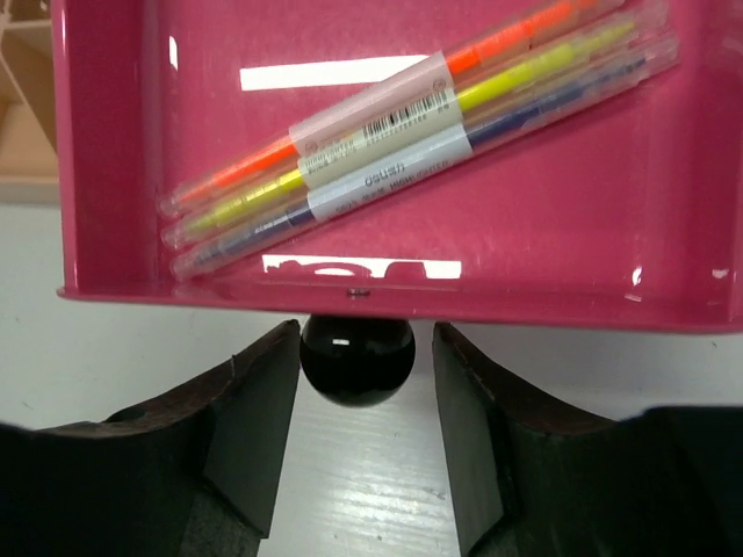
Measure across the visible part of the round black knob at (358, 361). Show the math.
Real size ≈ 3.1 cm
Endpoints: (301, 359), (412, 364)
Size in the image = √((412 - 301)² + (364 - 359)²) = 111 px
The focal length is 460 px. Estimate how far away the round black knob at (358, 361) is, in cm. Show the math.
Distance from the camera = focal length · real size / size in the image = 460 · 3.1 / 111 = 12.8 cm
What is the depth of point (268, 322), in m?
0.25
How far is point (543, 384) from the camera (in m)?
0.21
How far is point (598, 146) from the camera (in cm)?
11.7
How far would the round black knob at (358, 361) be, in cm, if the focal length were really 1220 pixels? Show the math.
Distance from the camera = focal length · real size / size in the image = 1220 · 3.1 / 111 = 34.1 cm
